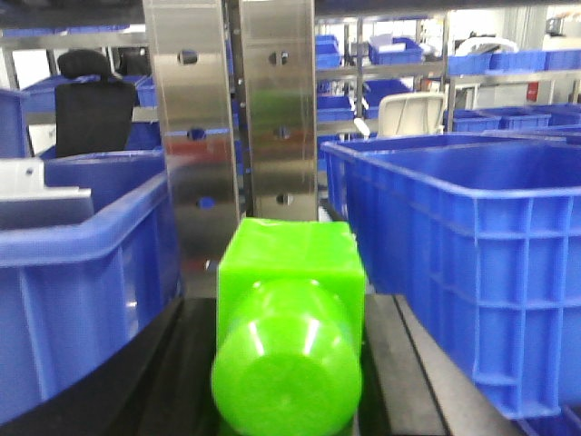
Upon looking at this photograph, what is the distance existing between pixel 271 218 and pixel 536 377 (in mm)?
221

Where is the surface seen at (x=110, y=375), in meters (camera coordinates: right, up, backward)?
(-0.030, -0.031, -0.079)

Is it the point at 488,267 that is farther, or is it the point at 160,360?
the point at 488,267

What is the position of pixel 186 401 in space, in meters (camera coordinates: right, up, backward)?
(-0.017, -0.036, -0.079)

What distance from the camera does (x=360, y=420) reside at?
0.089 meters

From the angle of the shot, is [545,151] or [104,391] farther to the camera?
[545,151]

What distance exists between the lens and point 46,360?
0.834 ft

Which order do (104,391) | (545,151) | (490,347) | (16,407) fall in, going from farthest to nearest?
(545,151), (490,347), (16,407), (104,391)

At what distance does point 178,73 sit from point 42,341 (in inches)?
6.94

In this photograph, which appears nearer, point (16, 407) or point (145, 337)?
point (145, 337)

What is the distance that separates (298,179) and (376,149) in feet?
1.686

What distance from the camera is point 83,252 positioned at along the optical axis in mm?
234

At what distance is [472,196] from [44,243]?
0.859ft

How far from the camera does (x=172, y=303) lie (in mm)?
112

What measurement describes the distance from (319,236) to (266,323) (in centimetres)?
3.6

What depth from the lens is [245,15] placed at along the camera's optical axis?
28.2cm

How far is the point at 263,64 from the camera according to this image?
11.46 inches

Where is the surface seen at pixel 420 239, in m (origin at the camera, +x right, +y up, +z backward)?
(0.126, -0.037, -0.405)

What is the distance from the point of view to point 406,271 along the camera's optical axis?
17.73 inches

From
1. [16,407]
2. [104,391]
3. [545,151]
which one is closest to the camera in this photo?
[104,391]

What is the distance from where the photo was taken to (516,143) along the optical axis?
2.346 ft

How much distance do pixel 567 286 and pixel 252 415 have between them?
0.312 metres

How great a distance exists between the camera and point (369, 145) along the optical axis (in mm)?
793
